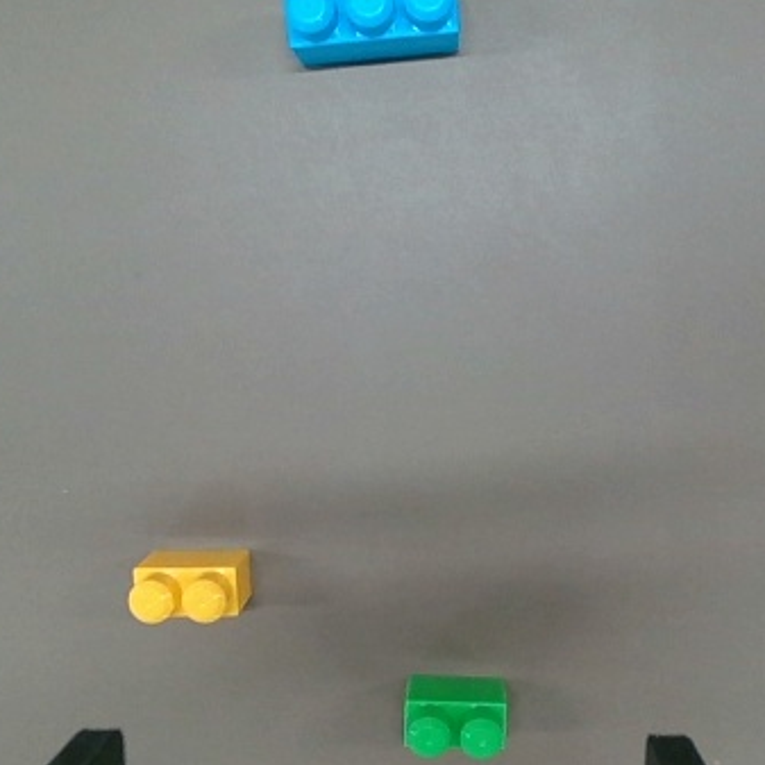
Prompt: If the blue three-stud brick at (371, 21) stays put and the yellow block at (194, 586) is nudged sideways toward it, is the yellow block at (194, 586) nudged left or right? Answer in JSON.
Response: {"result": "right"}

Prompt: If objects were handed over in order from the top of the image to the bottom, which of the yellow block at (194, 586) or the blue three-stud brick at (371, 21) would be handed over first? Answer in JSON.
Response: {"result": "the blue three-stud brick"}

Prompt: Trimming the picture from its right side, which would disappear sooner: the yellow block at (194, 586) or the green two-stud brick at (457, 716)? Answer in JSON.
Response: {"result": "the green two-stud brick"}

